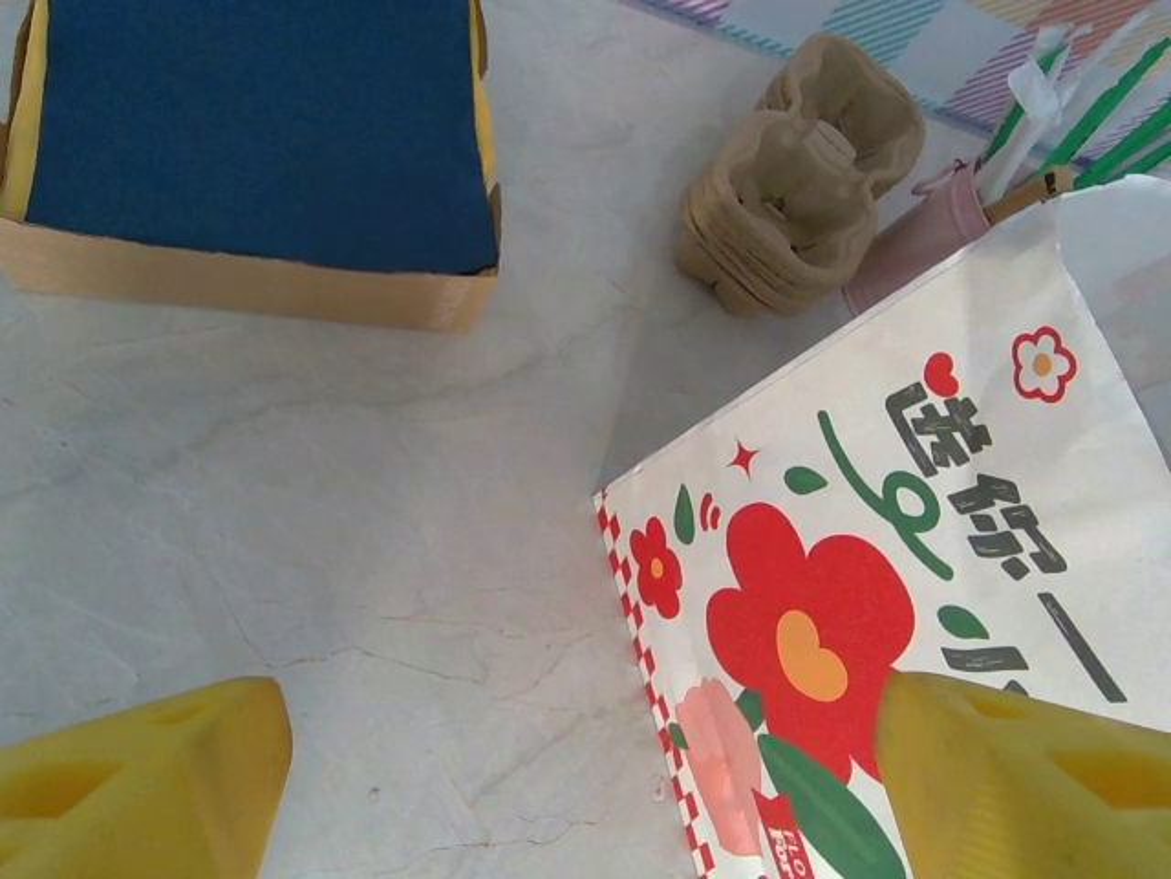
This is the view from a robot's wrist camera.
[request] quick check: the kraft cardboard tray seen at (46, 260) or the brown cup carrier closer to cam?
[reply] The kraft cardboard tray
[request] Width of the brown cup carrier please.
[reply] 0.103 m
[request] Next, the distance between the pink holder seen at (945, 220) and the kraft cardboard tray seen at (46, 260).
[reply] 0.487 m
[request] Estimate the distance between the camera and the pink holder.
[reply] 0.455 m
